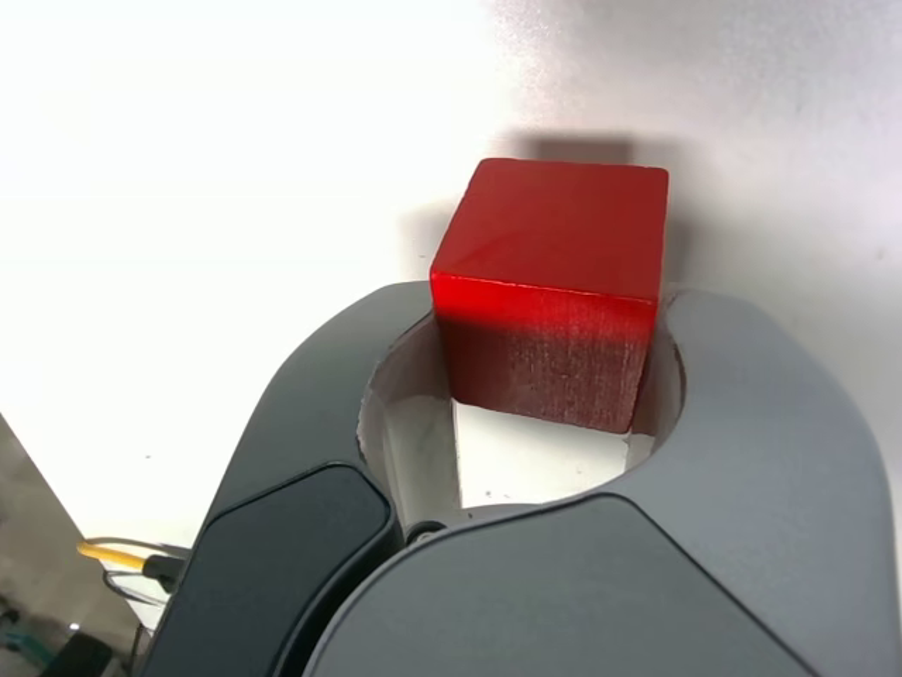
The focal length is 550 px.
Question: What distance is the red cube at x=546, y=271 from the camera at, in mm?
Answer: 96 mm.

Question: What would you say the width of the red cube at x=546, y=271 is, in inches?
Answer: 1.5 in.

